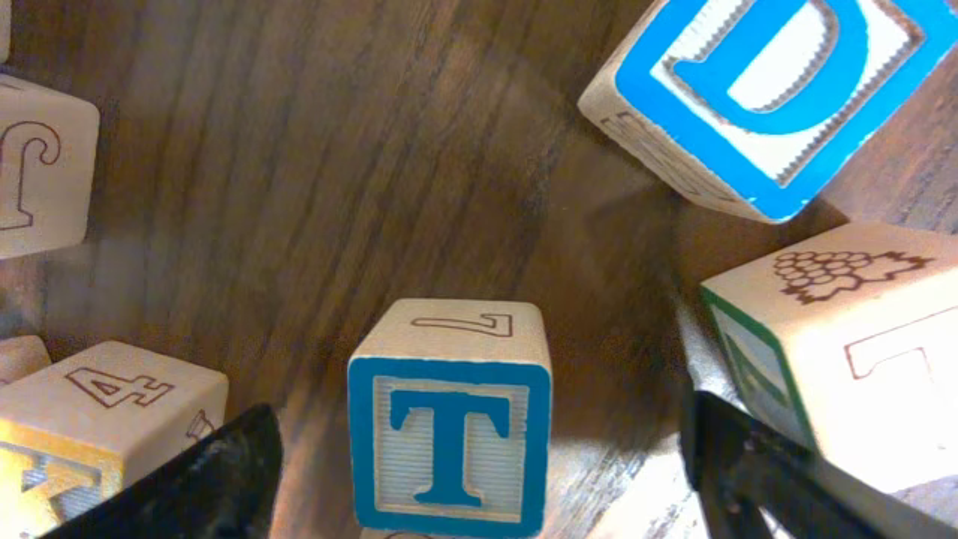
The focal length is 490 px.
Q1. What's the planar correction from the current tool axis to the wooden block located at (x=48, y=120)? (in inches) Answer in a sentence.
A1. In gripper coordinates, pointing the fingers straight at the wooden block located at (x=48, y=120) calls for a shift of 3.0 inches left and 2.3 inches up.

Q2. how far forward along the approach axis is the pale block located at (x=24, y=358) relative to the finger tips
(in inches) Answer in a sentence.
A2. The gripper's remaining advance to be level with the pale block located at (x=24, y=358) is 0.6 inches.

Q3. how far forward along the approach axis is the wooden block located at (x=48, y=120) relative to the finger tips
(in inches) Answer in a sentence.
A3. The gripper's remaining advance to be level with the wooden block located at (x=48, y=120) is 0.7 inches.

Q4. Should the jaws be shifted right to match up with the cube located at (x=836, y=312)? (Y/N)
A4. Y

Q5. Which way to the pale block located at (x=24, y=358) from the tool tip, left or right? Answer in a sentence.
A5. To center on the pale block located at (x=24, y=358), the arm must translate left.

